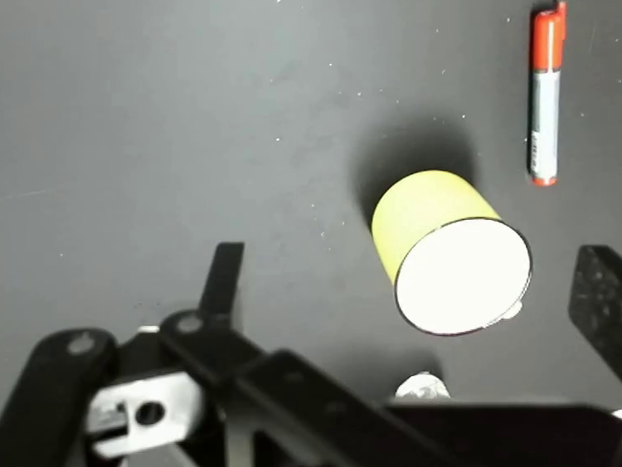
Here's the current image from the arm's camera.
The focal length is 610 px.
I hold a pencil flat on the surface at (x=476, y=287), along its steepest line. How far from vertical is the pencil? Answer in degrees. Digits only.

89

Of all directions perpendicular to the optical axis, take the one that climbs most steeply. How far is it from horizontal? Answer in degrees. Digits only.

33

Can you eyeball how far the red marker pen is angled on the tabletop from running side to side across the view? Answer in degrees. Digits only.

83

